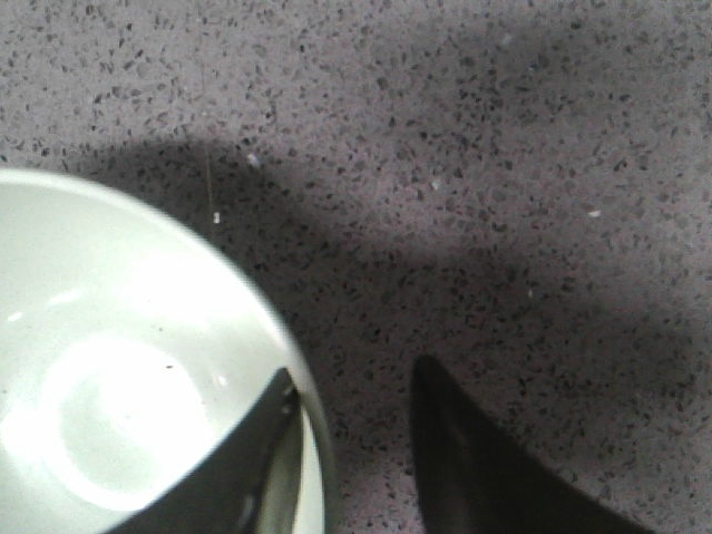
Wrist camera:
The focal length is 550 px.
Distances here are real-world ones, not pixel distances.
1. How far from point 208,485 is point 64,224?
I get 8.3 centimetres.
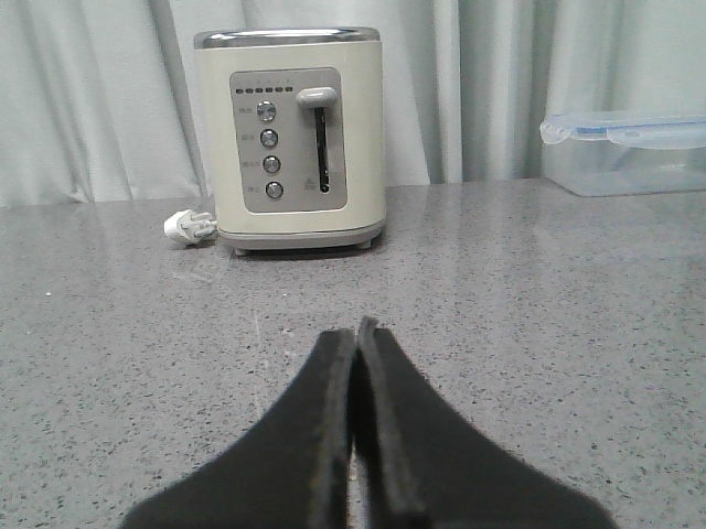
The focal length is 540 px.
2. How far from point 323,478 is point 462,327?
I get 27.8 centimetres.
